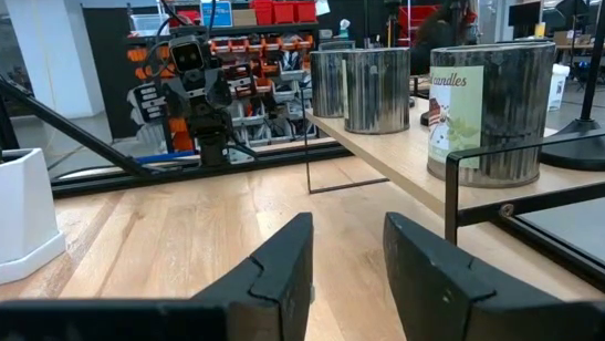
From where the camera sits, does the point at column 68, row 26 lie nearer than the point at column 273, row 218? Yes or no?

No

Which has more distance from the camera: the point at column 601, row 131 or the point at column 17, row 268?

The point at column 17, row 268

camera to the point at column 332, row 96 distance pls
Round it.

Approximately 0.49 metres

